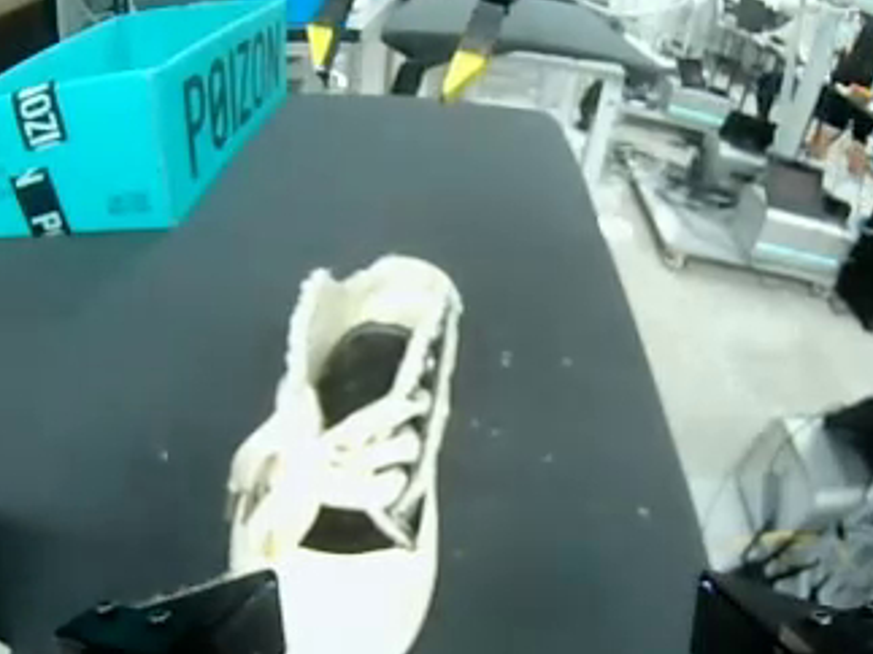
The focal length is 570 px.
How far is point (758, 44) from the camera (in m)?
3.160
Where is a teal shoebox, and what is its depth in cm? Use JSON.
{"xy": [112, 125], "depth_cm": 37.2}
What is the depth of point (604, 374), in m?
0.408
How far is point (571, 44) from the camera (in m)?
1.354
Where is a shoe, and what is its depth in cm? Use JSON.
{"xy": [336, 509], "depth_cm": 23.0}
